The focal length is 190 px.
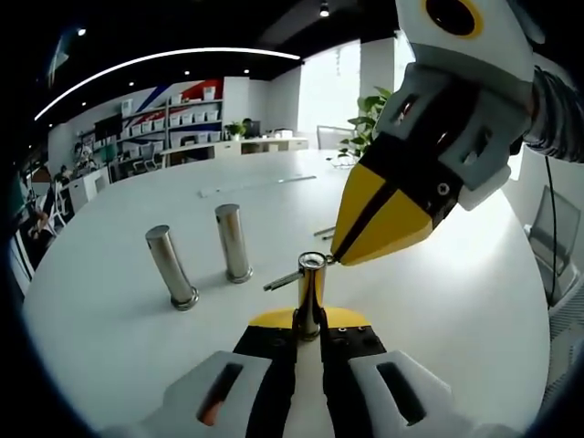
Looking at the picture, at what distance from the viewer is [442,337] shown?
0.101m

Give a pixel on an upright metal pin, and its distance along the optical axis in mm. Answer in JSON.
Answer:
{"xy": [310, 290], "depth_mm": 94}

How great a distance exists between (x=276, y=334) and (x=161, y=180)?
0.661 m

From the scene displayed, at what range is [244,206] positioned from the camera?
0.308 metres

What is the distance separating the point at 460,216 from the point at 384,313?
349 millimetres

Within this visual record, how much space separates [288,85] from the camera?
4020 mm

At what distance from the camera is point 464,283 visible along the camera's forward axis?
15.0 cm

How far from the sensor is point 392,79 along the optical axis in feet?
6.282

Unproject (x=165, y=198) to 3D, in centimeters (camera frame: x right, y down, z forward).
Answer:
(-30.4, -5.5, 34.2)

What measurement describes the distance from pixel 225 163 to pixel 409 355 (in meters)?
0.781

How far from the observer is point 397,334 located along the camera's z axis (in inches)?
4.41

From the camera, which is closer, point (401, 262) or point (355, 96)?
point (401, 262)

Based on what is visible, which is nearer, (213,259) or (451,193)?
(451,193)

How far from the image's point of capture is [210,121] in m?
4.065

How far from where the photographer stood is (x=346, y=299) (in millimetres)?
146

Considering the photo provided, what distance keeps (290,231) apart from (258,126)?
3.803m

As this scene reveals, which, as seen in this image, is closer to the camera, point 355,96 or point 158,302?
point 158,302

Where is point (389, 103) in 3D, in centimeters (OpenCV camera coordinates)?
(4.9, -6.9, 8.8)

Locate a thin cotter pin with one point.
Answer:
(283, 281)
